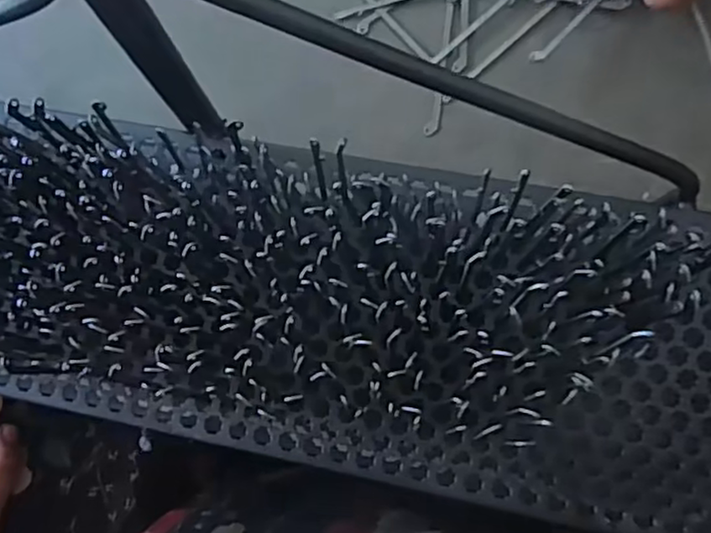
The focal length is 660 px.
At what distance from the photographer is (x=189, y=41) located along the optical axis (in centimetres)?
38.2

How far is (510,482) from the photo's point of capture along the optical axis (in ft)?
0.97

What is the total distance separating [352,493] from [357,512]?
0.52 inches

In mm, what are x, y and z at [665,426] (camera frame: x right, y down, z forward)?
(127, 68, 292)

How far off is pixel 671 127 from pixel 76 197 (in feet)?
1.04

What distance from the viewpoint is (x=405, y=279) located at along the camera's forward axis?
25.8cm

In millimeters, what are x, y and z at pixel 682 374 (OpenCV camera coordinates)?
(135, 47, 296)

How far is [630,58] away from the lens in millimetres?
393

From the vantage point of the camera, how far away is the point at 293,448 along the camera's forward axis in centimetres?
29.8

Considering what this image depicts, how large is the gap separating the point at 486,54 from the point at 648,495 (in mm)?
243

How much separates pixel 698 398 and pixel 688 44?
0.676 feet

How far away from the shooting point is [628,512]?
0.29m

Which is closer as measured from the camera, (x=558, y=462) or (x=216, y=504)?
(x=558, y=462)

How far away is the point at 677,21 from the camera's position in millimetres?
392

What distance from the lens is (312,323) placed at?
11.94 inches

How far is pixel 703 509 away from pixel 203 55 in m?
0.34

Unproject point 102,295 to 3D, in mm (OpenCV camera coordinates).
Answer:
(-106, 12, 261)

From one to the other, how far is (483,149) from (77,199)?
0.23 m

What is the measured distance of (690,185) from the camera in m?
0.30
